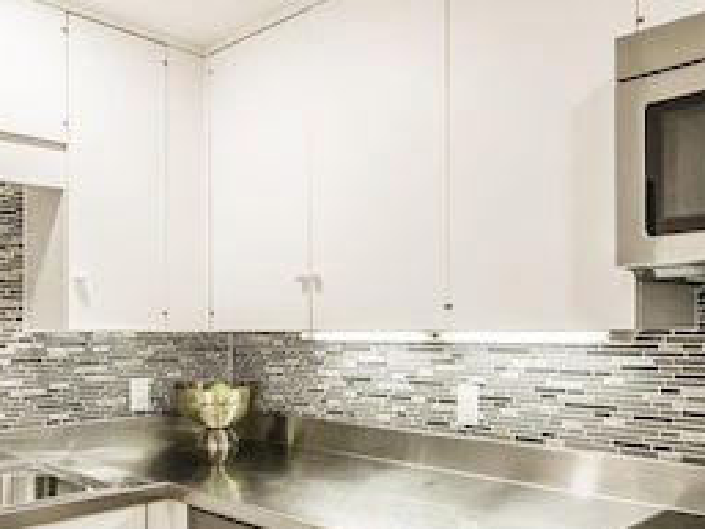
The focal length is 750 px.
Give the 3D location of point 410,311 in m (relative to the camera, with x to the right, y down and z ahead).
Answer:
(0.15, 0.13, 1.92)

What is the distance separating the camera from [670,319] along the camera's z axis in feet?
5.14

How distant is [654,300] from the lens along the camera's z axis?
1524mm

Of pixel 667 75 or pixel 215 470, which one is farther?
pixel 215 470

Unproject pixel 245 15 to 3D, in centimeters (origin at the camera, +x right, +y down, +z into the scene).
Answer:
(-32, -76, 246)

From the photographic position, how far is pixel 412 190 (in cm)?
195

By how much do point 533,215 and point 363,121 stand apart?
64cm

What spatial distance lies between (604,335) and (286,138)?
114 centimetres

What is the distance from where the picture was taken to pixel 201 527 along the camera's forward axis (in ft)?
6.36

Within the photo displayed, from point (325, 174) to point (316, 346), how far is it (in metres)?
0.70

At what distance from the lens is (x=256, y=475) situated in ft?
7.08

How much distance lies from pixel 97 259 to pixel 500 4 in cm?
141

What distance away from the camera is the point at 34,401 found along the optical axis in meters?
2.49

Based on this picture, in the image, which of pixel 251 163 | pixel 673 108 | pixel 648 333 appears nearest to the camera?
pixel 673 108

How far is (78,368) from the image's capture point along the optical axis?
2.61 m

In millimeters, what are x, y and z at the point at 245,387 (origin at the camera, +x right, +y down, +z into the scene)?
(-374, 452, 2704)

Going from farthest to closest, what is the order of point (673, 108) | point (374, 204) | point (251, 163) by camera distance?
point (251, 163), point (374, 204), point (673, 108)

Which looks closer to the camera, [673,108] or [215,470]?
[673,108]

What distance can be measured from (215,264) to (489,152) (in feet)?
3.86

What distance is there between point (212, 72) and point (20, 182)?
768 mm

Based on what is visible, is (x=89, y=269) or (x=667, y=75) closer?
(x=667, y=75)

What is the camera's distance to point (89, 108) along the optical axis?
242 cm

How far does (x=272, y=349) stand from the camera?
2807 mm
